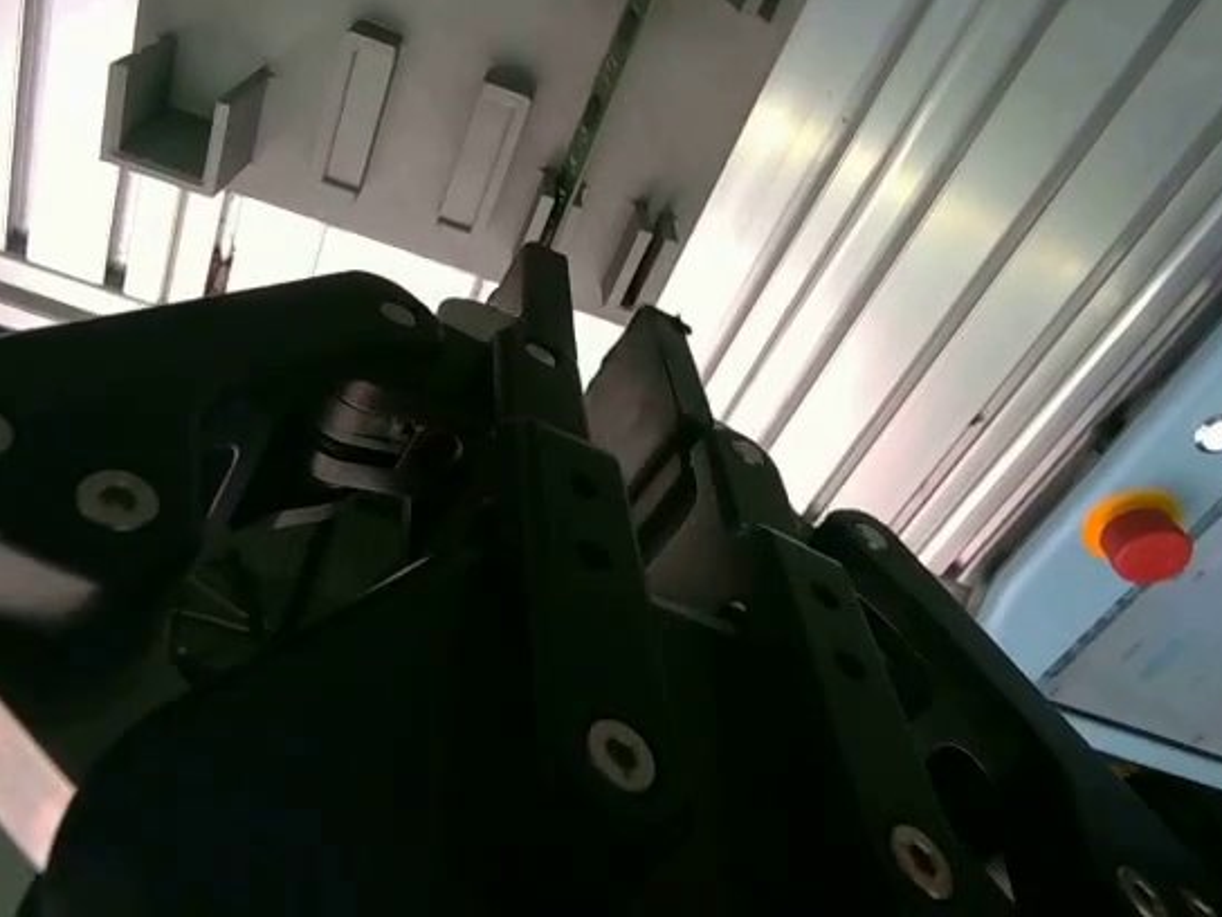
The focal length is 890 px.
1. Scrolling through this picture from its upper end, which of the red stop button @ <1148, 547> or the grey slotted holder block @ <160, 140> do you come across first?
The grey slotted holder block.
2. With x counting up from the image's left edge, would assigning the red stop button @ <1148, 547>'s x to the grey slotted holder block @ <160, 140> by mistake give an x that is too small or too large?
Too large.
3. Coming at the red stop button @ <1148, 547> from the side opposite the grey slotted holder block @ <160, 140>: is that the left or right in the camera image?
Right.
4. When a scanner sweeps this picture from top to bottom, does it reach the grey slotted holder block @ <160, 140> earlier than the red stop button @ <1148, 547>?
Yes.
